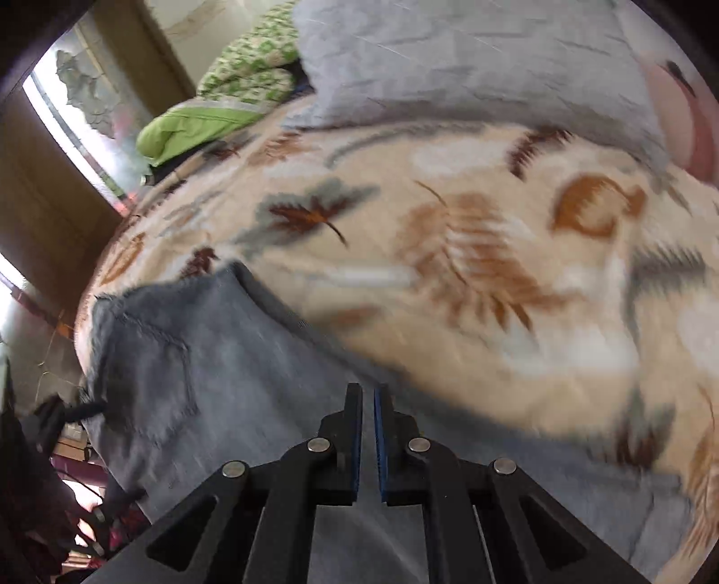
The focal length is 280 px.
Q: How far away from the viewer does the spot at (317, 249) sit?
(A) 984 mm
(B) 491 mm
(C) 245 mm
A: C
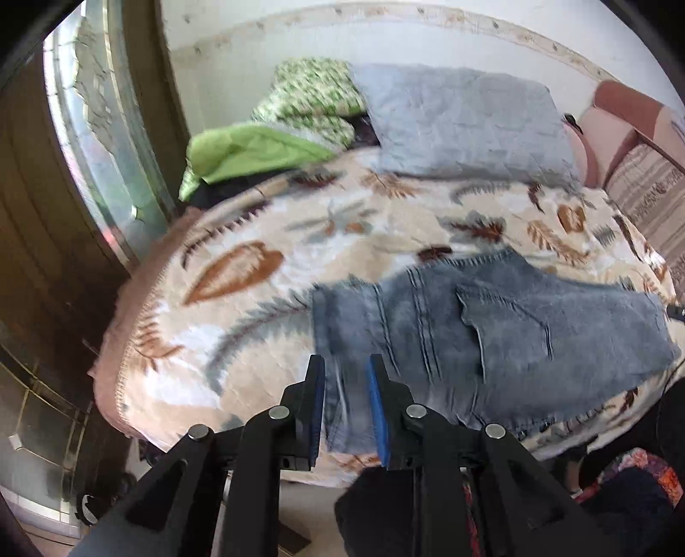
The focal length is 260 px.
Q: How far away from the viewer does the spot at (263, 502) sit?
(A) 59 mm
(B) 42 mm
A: B
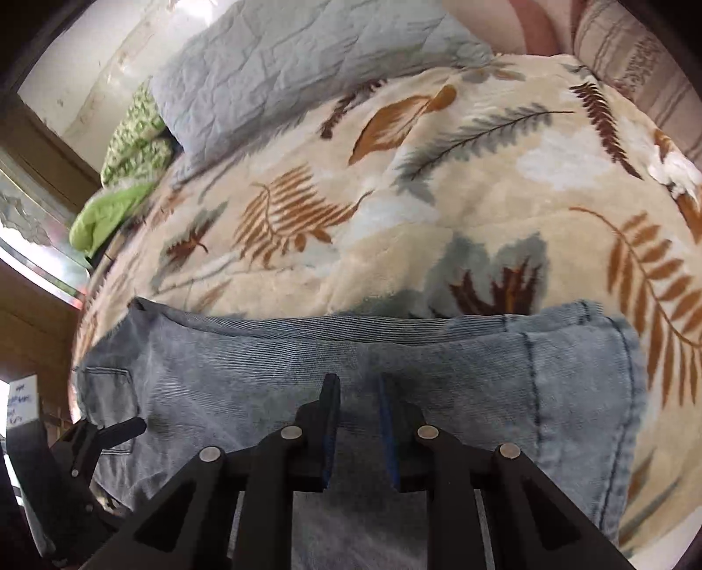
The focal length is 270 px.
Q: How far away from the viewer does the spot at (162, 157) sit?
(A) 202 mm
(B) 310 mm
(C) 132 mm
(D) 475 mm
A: D
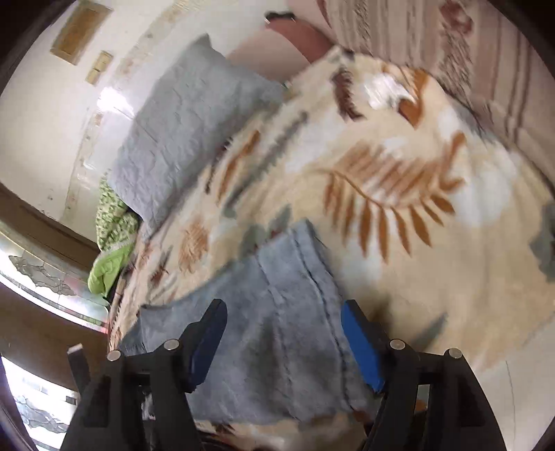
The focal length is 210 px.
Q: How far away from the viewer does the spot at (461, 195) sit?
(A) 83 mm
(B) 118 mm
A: B
